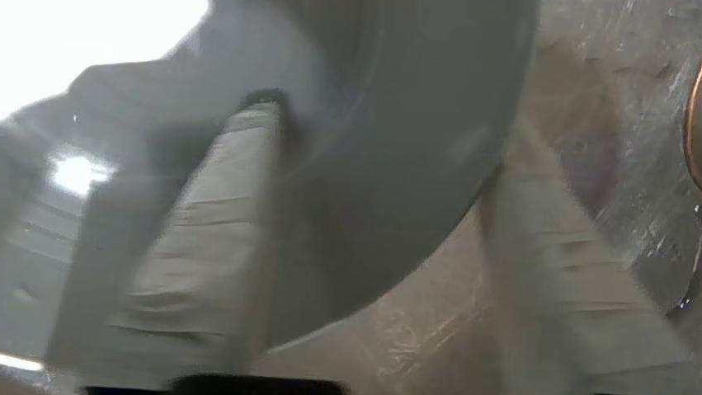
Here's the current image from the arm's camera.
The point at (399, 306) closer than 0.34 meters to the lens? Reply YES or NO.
YES

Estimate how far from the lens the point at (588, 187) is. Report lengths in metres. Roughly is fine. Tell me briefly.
0.19 meters from the camera.

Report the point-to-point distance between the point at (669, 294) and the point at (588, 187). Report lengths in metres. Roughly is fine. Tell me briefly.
Looks like 0.08 meters.

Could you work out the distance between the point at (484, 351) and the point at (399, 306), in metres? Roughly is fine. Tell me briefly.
My estimate is 0.05 meters.

